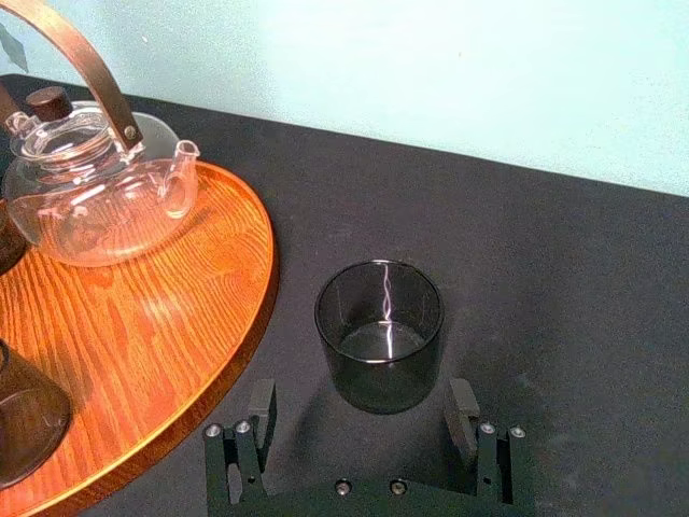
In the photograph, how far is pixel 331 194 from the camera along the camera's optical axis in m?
0.378

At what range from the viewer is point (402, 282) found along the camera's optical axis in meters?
0.242

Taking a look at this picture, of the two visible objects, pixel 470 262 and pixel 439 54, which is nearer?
pixel 470 262

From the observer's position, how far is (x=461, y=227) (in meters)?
0.328

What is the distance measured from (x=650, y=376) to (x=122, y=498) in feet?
0.955

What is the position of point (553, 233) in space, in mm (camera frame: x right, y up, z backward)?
(152, 24, -311)

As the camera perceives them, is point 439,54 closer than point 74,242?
No

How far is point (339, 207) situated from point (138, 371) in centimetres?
19.7

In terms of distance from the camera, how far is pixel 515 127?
1.191 feet

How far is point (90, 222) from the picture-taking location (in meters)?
0.307

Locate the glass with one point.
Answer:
[379, 335]

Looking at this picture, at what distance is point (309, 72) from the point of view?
432 millimetres

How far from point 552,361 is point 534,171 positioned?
0.187 m

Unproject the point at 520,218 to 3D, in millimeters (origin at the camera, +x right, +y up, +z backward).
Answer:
(134, 36, -327)

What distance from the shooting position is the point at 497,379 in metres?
0.240

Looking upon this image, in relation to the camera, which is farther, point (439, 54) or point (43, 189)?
point (439, 54)

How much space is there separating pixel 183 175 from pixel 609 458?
31.3 centimetres

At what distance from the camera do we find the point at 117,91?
280 millimetres
